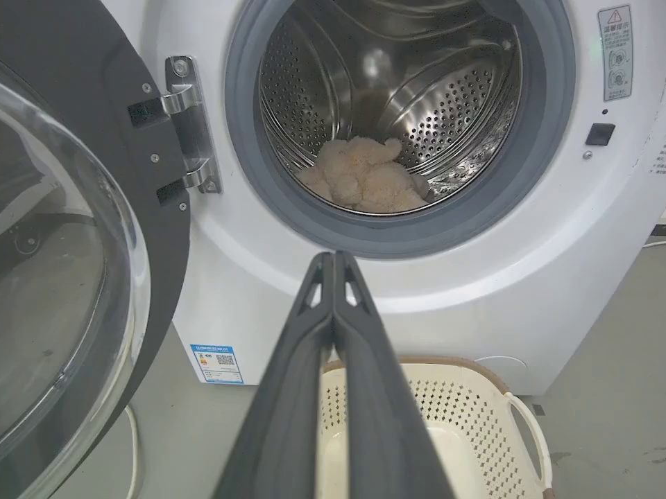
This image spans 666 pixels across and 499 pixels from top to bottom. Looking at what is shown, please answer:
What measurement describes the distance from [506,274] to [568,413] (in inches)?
14.16

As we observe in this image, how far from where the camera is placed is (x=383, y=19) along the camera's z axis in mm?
595

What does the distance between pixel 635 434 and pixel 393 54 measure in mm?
801

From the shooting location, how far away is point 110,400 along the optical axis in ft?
0.782

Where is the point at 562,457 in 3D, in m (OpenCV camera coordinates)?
(0.366, 0.335, 0.524)

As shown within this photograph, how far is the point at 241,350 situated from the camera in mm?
545

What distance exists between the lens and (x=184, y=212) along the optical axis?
1.129ft

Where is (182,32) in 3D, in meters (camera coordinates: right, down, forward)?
(-0.136, -0.196, 0.298)

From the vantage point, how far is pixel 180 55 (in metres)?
0.309

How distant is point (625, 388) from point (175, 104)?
2.800 ft

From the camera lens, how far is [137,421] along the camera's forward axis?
592mm

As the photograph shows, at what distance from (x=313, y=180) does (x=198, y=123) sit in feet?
0.940

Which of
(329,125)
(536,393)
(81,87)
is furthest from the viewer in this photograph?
(329,125)

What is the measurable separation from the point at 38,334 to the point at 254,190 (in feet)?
0.768

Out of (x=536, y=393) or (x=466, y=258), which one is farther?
(x=536, y=393)

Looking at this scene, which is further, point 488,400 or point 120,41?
point 488,400

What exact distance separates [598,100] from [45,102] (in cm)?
45.0

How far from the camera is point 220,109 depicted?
340mm

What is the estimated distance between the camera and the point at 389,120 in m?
0.695

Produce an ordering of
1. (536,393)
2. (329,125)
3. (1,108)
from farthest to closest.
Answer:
(329,125), (536,393), (1,108)

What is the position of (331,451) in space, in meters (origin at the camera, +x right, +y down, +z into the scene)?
(-0.003, 0.316, 0.533)

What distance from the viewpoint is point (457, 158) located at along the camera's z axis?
2.318 feet

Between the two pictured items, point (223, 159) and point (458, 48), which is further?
point (458, 48)
